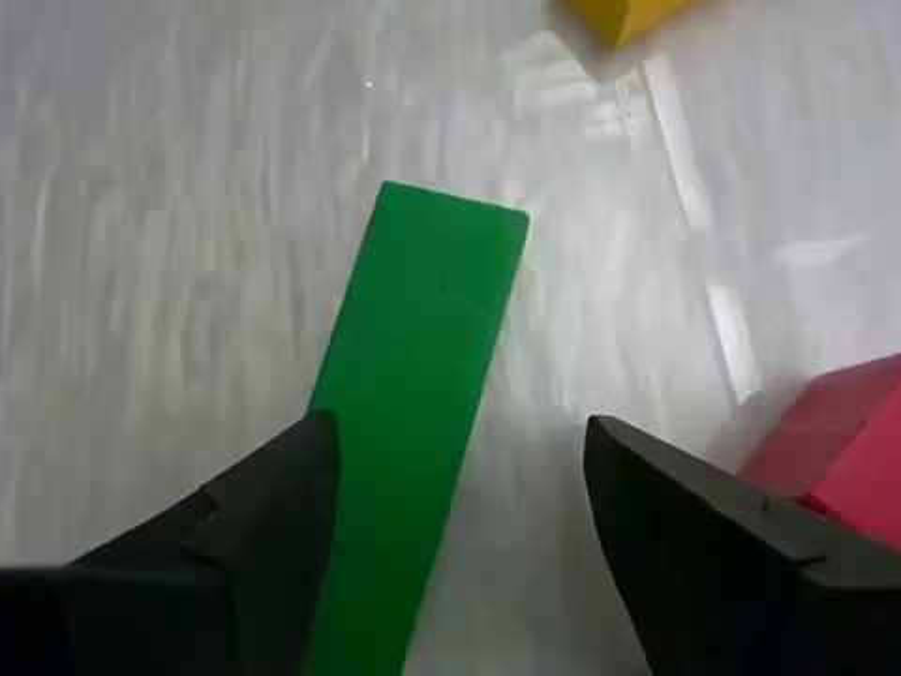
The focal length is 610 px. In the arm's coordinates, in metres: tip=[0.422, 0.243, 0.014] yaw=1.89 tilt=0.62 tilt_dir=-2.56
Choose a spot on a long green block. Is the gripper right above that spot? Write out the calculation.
Long green block: at (413, 357)
Going straight down, the gripper lands at: (464, 442)
Error right in the picture ≈ -0.009 m
Error up in the picture ≈ 0.015 m
Picture right, in the arm's axes = (cos(yaw), sin(yaw)) = (cos(1.89), sin(1.89)) = (-0.314, 0.949)
Picture up, in the arm's axes = (-sin(yaw), cos(yaw)) = (-0.949, -0.314)
Move = error right × picture right + error up × picture up = -0.009 × (-0.314, 0.949) + 0.015 × (-0.949, -0.314) = (-0.011, -0.013) m
Target = tip + move = (0.422, 0.243) + (-0.011, -0.013) = (0.411, 0.230) m
Distance to move = √((-0.011)² + (-0.013)²) = 0.017 m
Lined up (within 0.02 m)? 0.017 < 0.02, so yes
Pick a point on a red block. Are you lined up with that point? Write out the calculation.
Red block: at (875, 451)
Going straight down, the gripper lands at: (464, 442)
Error right in the picture ≈ 0.059 m
Error up in the picture ≈ -0.003 m
Picture right, in the arm's axes = (cos(yaw), sin(yaw)) = (cos(1.89), sin(1.89)) = (-0.314, 0.949)
Picture up, in the arm's axes = (-sin(yaw), cos(yaw)) = (-0.949, -0.314)
Move = error right × picture right + error up × picture up = 0.059 × (-0.314, 0.949) + (-0.003) × (-0.949, -0.314) = (-0.016, 0.057) m
Target = tip + move = (0.422, 0.243) + (-0.016, 0.057) = (0.406, 0.300) m
Distance to move = √((-0.016)² + 0.057²) = 0.059 m
Lined up (within 0.02 m)? 0.059 ≥ 0.02, so no
